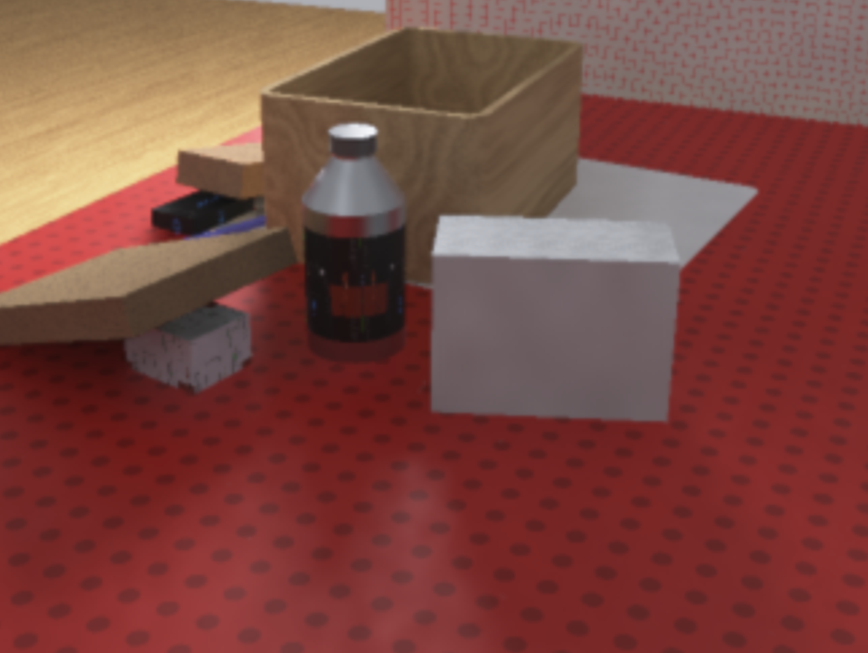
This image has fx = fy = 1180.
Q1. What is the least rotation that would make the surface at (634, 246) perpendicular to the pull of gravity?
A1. Roughly 0°

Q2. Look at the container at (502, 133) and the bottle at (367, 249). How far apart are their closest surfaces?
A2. Roughly 0.074 metres

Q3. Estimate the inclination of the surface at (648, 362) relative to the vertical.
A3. Roughly 0°

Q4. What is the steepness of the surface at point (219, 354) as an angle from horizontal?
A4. Roughly 90°

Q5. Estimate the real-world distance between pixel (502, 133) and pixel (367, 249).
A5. Roughly 0.184 metres

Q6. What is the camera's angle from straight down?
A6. Roughly 65°

